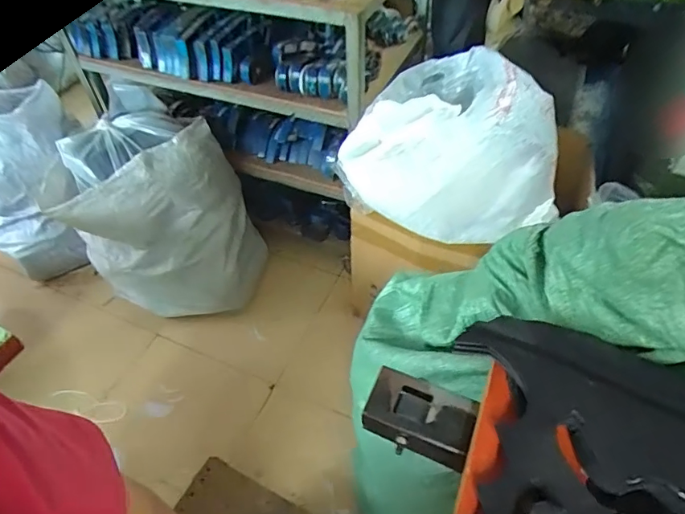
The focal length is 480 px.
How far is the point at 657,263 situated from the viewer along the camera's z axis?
17.21 inches

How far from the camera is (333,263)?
1782 millimetres

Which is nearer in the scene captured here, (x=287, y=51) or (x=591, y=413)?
(x=591, y=413)

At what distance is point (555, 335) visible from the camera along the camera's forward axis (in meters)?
0.496

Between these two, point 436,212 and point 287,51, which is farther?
point 287,51

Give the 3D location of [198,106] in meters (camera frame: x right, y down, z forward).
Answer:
(-0.455, -0.475, 1.512)

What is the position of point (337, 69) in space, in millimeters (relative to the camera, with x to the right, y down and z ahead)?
(-14, -519, 1327)

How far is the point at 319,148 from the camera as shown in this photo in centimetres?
155.1

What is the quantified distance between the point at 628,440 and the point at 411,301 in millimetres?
505

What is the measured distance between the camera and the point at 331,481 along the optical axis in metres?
1.504

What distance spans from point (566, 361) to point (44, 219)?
160.4 centimetres

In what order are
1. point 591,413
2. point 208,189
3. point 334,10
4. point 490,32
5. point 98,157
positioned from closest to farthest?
point 591,413 < point 334,10 < point 98,157 < point 208,189 < point 490,32

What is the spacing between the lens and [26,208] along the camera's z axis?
141.0cm

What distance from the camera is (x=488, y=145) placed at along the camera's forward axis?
1.092m

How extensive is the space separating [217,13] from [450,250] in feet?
2.592

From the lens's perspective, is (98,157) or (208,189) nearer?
(98,157)

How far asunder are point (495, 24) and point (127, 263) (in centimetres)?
143.4

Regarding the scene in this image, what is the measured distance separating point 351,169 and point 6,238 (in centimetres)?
120.0

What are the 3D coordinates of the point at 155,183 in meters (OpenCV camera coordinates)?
(-0.518, -0.204, 1.329)

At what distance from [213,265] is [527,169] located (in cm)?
96.8

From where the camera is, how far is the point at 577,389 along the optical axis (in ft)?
1.456

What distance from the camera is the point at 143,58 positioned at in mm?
1360

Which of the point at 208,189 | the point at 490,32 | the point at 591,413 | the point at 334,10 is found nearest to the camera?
the point at 591,413
